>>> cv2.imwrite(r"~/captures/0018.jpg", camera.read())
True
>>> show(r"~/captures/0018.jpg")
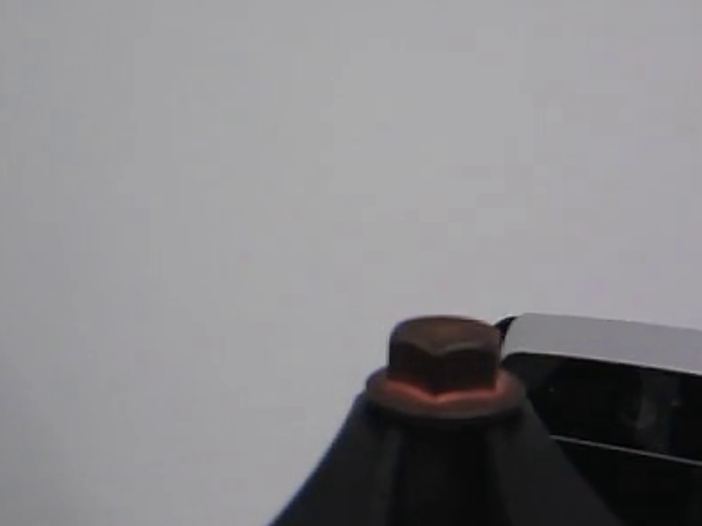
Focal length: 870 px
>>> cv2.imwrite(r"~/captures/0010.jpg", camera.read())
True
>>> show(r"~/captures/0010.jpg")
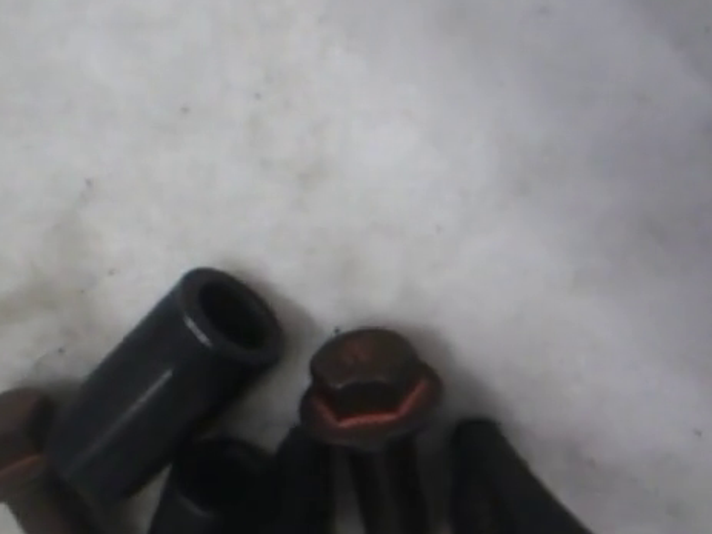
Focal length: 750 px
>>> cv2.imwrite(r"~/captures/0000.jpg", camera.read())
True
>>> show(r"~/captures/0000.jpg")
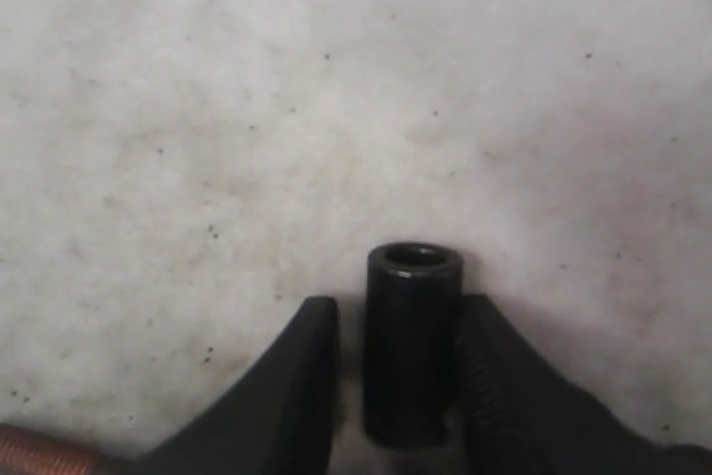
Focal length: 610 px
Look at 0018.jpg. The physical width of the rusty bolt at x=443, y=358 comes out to 1.4 centimeters.
